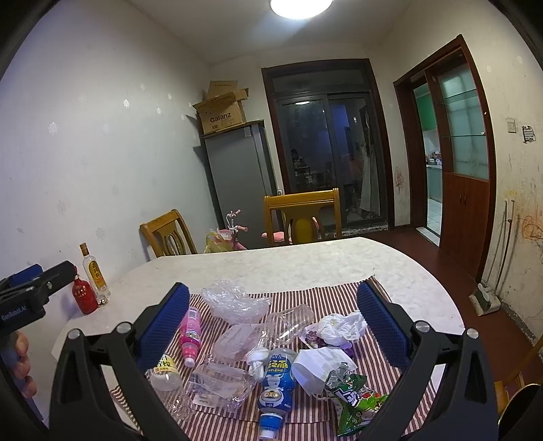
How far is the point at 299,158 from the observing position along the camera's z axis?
2.705 m

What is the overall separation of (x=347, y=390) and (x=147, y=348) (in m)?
0.253

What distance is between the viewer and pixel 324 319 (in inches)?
14.85

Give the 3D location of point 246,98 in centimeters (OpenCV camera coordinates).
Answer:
(-29.0, -127.8, 183.8)

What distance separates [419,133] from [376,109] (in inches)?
28.03

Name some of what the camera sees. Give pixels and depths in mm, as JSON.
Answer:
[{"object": "white mask", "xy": [319, 368], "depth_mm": 261}, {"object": "blue bottle", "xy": [277, 380], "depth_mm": 253}, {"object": "striped mat", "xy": [326, 295], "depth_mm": 523}]

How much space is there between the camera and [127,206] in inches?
38.24

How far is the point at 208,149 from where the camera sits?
191.9 centimetres

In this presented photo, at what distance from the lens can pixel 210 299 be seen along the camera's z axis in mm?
455

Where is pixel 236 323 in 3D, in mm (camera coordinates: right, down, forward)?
(-88, 230, 434)

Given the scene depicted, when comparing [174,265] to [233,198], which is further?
[233,198]

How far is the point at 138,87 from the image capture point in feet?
3.226

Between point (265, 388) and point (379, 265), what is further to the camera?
point (379, 265)

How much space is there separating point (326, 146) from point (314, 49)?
143.7 centimetres

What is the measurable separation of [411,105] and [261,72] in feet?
6.855

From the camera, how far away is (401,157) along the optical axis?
7.728 ft

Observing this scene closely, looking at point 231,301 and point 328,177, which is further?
point 328,177

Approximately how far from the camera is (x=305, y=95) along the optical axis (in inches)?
94.09
